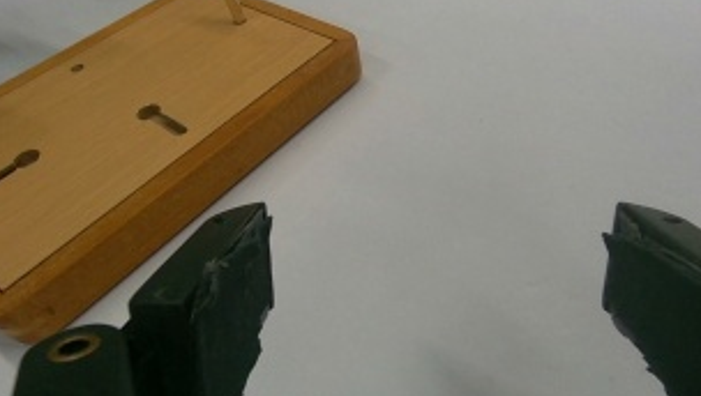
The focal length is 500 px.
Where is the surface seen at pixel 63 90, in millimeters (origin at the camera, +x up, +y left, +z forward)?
(46, 123, 229)

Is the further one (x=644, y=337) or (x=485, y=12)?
(x=485, y=12)

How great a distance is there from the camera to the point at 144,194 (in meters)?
0.181

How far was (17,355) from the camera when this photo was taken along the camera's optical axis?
6.82 inches

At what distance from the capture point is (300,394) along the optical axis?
14.8 cm

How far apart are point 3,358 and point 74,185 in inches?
2.40

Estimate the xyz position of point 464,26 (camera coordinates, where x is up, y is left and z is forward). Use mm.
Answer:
(89, -60, 256)

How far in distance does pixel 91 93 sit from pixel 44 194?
2.27 inches

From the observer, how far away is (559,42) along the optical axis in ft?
0.775

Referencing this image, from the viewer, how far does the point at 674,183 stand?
17.4 centimetres

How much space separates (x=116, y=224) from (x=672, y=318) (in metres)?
0.163

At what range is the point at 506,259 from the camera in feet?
0.542

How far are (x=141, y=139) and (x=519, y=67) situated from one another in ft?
0.544

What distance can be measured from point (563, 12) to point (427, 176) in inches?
5.23

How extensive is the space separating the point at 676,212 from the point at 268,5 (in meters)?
0.204

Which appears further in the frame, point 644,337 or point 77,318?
point 77,318

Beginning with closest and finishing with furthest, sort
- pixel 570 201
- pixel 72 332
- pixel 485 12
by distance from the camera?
1. pixel 72 332
2. pixel 570 201
3. pixel 485 12

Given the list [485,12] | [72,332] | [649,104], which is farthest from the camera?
[485,12]

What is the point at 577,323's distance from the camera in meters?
0.147

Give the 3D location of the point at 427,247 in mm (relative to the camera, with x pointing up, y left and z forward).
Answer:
(-17, -27, 173)

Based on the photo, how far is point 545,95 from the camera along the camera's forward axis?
0.701 ft

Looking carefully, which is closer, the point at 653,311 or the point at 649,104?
the point at 653,311

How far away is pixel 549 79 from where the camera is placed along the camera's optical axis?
0.722ft
